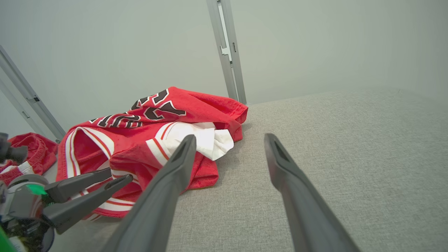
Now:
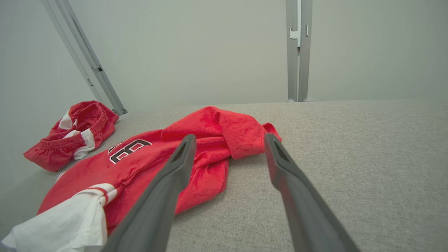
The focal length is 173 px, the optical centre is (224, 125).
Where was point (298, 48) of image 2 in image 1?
[230, 62]
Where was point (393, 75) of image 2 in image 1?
[306, 76]
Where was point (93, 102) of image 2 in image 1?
[30, 134]
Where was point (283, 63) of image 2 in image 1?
[220, 75]
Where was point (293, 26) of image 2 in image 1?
[222, 44]
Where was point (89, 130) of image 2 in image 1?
[26, 163]
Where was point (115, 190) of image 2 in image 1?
hidden
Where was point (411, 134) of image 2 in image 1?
[302, 120]
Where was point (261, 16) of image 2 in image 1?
[194, 36]
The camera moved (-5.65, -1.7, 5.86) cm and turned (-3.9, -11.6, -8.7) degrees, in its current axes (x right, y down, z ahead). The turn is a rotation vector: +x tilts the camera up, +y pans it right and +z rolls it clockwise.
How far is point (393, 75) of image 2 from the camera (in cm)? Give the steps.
Same point in image 1: (306, 76)
Lens distortion: too large to triangulate
Estimated depth ≈ 55.1 cm
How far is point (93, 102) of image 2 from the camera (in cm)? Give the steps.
Same point in image 1: (30, 134)
Lens distortion: too large to triangulate
Estimated depth ≈ 47.6 cm
